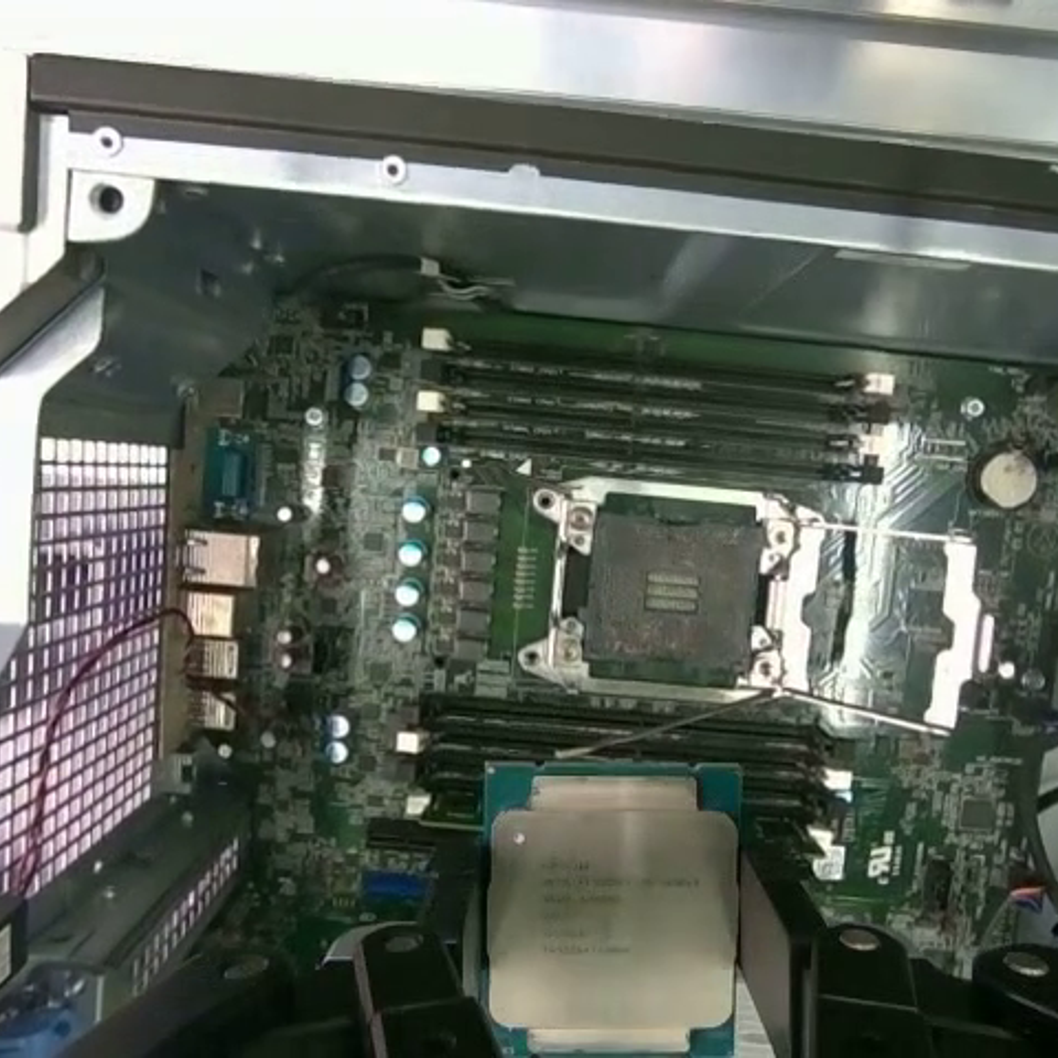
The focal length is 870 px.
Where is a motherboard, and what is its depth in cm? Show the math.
Position in the image: (501, 538)
Endpoints: (197, 627), (1054, 666)
Size in pixels = sqrt((1054 - 197)**2 + (666 - 627)**2) = 858 px
Real size ~ 30.1 cm
Distance = focal length * real size / size in pixels = 870 * 30.1 / 858 = 30.5 cm
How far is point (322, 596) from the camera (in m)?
0.310
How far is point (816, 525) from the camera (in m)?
0.301
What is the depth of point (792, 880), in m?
0.132
